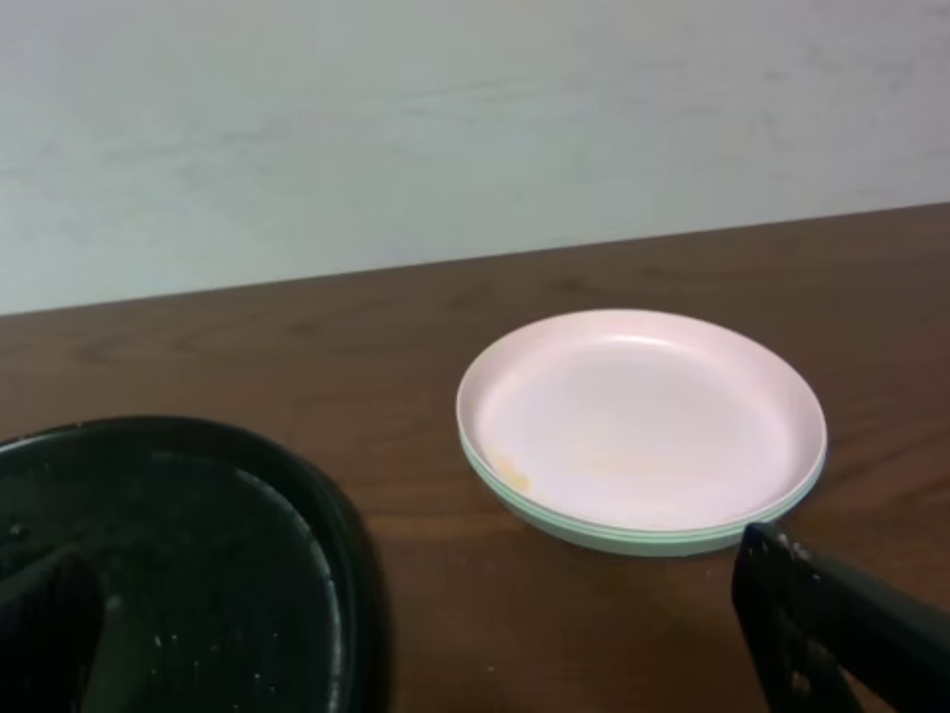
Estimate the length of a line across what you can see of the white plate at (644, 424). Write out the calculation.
Real size ≈ 17.6 cm
Opposite edges: (459, 407), (825, 446)
Size in pixels = √((825 - 459)² + (446 - 407)²) = 368 px
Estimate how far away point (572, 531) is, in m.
0.289
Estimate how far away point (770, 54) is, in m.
0.507
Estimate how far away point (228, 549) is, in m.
0.330
